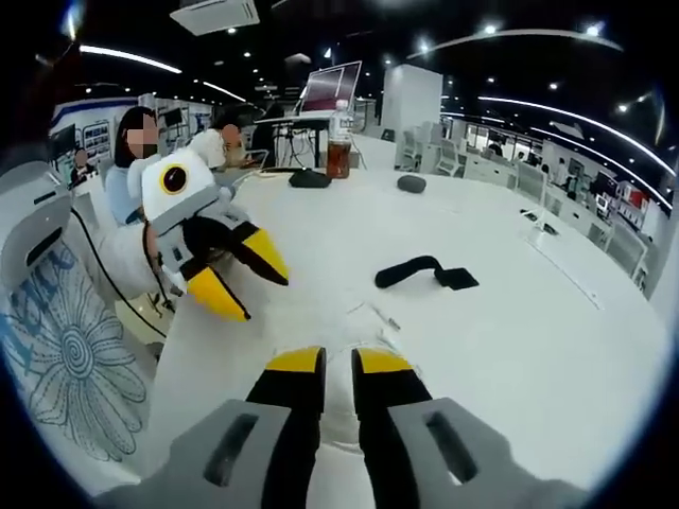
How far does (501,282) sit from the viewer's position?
0.756ft

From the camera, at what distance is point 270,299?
0.643ft

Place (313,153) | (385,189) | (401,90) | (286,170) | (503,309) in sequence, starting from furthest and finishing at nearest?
(401,90), (313,153), (286,170), (385,189), (503,309)

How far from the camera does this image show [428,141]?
3.476 meters

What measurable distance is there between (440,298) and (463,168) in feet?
11.052

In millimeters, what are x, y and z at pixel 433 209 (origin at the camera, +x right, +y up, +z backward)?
(198, 89, -428)

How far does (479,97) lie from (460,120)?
0.859 m

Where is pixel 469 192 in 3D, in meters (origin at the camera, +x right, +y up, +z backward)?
(0.434, 0.198, -0.627)

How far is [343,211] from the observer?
383 millimetres

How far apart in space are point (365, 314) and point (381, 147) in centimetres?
225.6

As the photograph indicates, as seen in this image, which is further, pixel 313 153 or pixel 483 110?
pixel 483 110

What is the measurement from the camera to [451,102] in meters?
4.100

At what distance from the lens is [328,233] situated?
310mm

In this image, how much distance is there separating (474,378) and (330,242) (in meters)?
0.228

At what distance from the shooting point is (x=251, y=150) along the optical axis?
2455mm

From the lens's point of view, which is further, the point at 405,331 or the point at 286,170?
the point at 286,170

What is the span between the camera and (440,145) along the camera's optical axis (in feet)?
10.268
